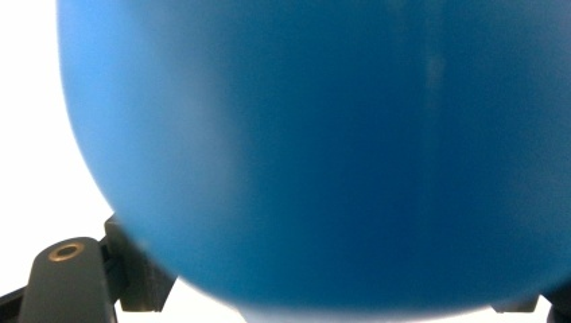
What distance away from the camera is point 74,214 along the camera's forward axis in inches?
7.49

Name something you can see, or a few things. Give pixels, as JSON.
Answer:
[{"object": "blue bottle", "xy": [323, 148]}]

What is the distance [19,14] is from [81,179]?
263mm

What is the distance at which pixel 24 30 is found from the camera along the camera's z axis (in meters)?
0.307

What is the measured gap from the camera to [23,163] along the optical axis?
0.702 feet

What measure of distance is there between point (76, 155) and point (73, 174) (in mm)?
17

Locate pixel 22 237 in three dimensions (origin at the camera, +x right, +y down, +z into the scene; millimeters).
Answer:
(-165, 48, 183)

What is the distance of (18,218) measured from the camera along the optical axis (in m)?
0.190

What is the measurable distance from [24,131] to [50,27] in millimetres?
149

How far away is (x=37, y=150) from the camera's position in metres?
0.220

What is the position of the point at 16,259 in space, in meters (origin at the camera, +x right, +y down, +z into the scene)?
(-0.162, 0.059, 0.175)

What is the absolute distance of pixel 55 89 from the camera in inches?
10.10

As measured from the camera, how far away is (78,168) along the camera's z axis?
210 millimetres

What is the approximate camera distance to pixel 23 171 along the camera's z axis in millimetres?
210
